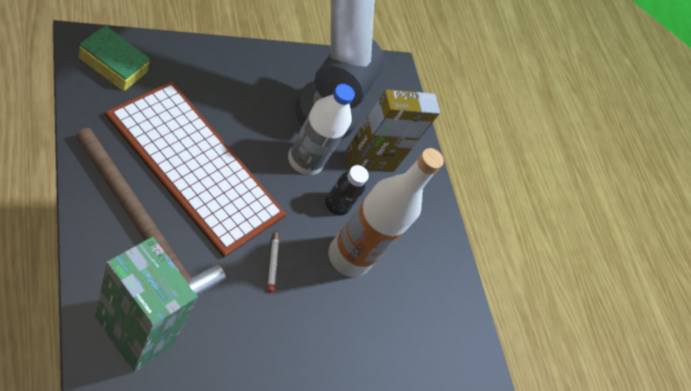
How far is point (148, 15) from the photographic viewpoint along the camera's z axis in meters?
2.455

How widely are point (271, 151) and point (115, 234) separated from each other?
0.303 meters

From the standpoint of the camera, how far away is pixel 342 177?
3.818ft

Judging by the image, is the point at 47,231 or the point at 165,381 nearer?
the point at 165,381

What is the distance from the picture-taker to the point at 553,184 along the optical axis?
9.031 feet

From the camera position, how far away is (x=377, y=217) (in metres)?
1.022

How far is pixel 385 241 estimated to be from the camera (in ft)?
3.485

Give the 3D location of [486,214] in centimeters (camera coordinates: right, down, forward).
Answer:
(49.9, 6.8, 255.5)

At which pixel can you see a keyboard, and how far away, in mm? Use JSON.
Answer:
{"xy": [196, 167], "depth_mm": 1144}

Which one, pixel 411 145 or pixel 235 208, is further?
pixel 411 145

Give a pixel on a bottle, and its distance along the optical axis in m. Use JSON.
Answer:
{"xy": [382, 217], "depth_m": 1.017}

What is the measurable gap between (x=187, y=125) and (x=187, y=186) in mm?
115

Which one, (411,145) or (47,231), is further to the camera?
(47,231)

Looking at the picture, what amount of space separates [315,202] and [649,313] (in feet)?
6.041

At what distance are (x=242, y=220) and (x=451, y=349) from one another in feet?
1.293

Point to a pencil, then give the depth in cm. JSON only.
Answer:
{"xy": [273, 263], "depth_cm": 111.6}

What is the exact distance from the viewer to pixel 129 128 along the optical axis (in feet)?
3.737

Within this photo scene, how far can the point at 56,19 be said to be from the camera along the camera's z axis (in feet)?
7.589

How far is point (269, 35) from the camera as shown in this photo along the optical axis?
2.609 m

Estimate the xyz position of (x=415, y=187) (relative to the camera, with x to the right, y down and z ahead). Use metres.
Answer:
(0.094, -0.010, 0.978)

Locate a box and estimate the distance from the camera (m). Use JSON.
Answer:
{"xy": [143, 303], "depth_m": 0.831}
